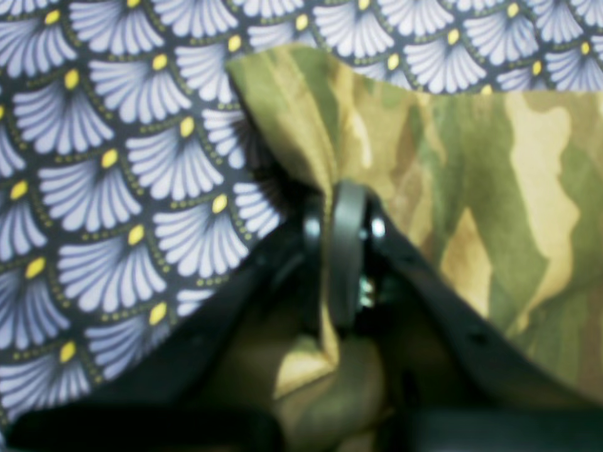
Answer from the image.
Camera-to-point at (127, 149) range in cm? 12.2
I want to know how far the point at (135, 44) is from the camera. (Unit: cm) 12.8
What's the spatial distance between the point at (64, 96) and the point at (15, 262) in cm? 5.7
which of the point at (464, 386) and the point at (44, 240) does the camera see from farther away point at (44, 240)
I'd like to know which is nearer the camera: the point at (340, 234) or the point at (64, 96). point at (340, 234)
How far away from the viewer does the point at (15, 262) sit in cm? 11.6
